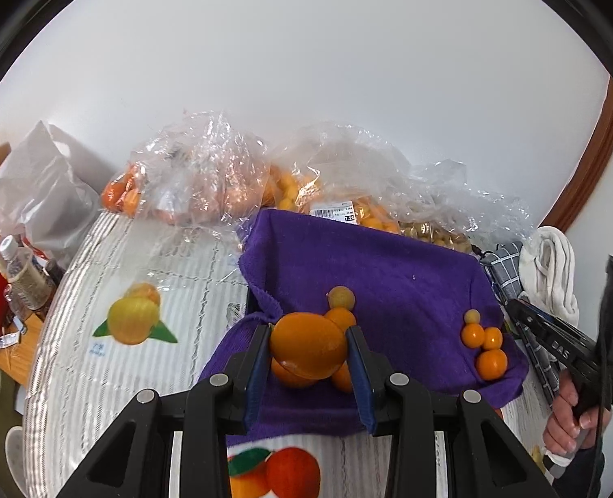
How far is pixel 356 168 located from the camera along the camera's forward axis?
317mm

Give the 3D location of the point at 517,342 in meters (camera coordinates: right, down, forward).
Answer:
(0.346, 0.143, 0.277)

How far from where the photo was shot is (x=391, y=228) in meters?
0.339

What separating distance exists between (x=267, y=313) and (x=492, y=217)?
0.357 meters

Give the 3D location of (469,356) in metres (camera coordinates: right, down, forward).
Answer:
(0.196, 0.124, 0.232)

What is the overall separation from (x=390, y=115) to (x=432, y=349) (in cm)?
32.6

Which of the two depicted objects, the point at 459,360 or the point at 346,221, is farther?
the point at 346,221

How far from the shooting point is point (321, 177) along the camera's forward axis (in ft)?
1.003

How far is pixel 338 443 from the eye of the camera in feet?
0.506

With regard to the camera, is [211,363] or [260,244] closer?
[211,363]

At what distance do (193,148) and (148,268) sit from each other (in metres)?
0.142

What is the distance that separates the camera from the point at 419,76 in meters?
0.275

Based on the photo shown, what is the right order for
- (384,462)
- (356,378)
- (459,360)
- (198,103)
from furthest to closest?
(198,103) > (459,360) > (384,462) > (356,378)

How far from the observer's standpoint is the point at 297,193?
0.297 m

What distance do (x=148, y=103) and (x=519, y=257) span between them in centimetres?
70.3

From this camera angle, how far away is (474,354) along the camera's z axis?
0.237 metres

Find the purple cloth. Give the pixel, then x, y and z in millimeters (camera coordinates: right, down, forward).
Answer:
[393,280], at (107, 37, 292)

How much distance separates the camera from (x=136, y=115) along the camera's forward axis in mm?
288
